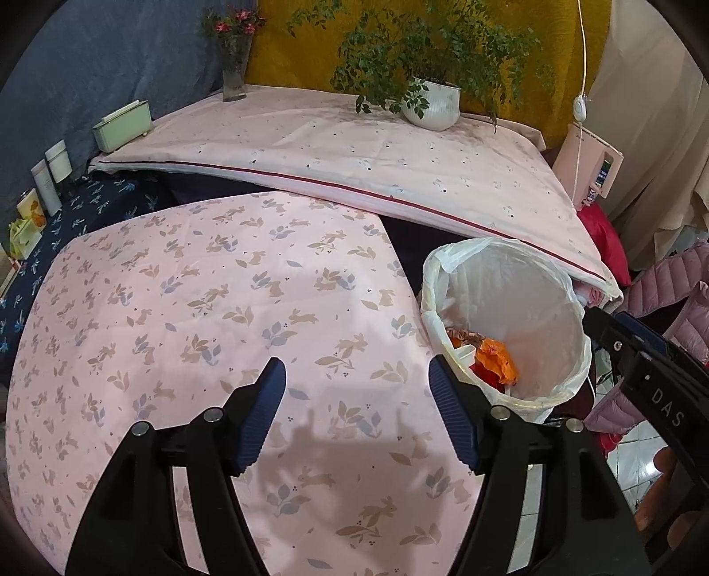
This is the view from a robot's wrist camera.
How far back from the lens is the white plastic bag at 443,262? I need it in cm.
=> 32.1
Relative to the camera, is point 255,406 farther off than the pink rabbit-print cloth at 213,301? Reply YES or NO.
=> NO.
How far does point 220,141 sit from the pink rabbit-print cloth at 213,301? I need it in cm.
=> 40.1
Could you figure out which of point 348,477 and point 426,327 is farther away?
=> point 426,327
Say which is more distant from the camera: point 220,141 or point 152,113.
=> point 152,113
